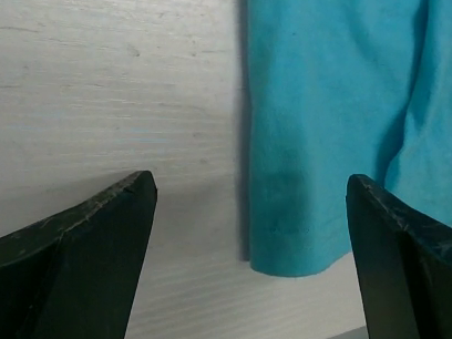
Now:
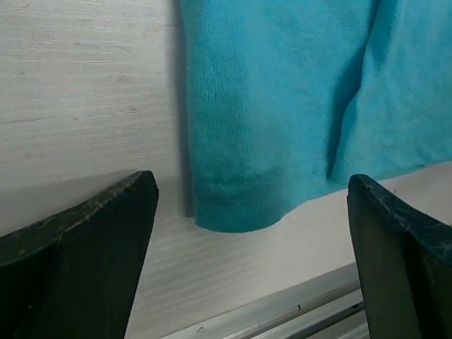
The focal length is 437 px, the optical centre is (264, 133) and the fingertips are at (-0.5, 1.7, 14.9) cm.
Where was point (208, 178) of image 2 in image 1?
[265, 226]
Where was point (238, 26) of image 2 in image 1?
[297, 90]
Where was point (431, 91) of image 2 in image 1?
out of view
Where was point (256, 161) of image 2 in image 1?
[309, 211]
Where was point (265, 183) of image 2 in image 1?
[316, 232]
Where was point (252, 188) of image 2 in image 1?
[305, 236]
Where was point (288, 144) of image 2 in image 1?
[336, 197]
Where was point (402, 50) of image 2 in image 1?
[440, 112]
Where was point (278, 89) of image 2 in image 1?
[329, 146]
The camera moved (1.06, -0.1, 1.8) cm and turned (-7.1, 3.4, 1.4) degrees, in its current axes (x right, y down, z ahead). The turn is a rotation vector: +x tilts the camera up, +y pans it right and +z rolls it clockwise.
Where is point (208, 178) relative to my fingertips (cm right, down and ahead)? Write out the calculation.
Match in image 1: (265, 226)
Lens distortion: small
With the camera's turn undone = (265, 226) rotated by (7.1, -3.4, -1.4) degrees = (241, 171)
Shift in x = 241 - 208 = 33 px
Pixels from centre = 241 - 264 = -23 px
Depth = (focal length * move right - pixels from centre * move ahead) / shift = (437 * 1.06 - (-23) * 1.8) / 33 = (463.22 - (-41.4)) / 33 = 504.62 / 33 = 15.3 cm
Right of the camera = (x - centre x) * depth / focal length = (208 - 264) * 15.3 / 437 = -2.0 cm
Down from the camera = (y - centre y) * depth / focal length = (178 - 133) * 15.3 / 437 = 1.6 cm
Offset = (right, down, depth) - fingertips = (-2.0, 1.6, 15.3) - (-0.5, 1.7, 14.9) = (-1.5, -0.1, 0.4) cm
Would closing now pinch that exact spot? yes
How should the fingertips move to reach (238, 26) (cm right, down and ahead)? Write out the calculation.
Match in image 1: (297, 90)
Lens distortion: small
With the camera's turn undone = (297, 90) rotated by (7.1, -3.4, -1.4) degrees = (270, 34)
Shift in x = 270 - 238 = 32 px
Pixels from centre = 270 - 264 = 6 px
Depth = (focal length * move right - pixels from centre * move ahead) / shift = (437 * 1.06 - 6 * 1.8) / 32 = (463.22 - 10.8) / 32 = 452.42 / 32 = 14.1 cm
Right of the camera = (x - centre x) * depth / focal length = (238 - 264) * 14.1 / 437 = -0.8 cm
Down from the camera = (y - centre y) * depth / focal length = (26 - 133) * 14.1 / 437 = -3.5 cm
Offset = (right, down, depth) - fingertips = (-0.8, -3.5, 14.1) - (-0.5, 1.7, 14.9) = (-0.3, -5.2, -0.8) cm
Would closing now pinch that exact spot? no
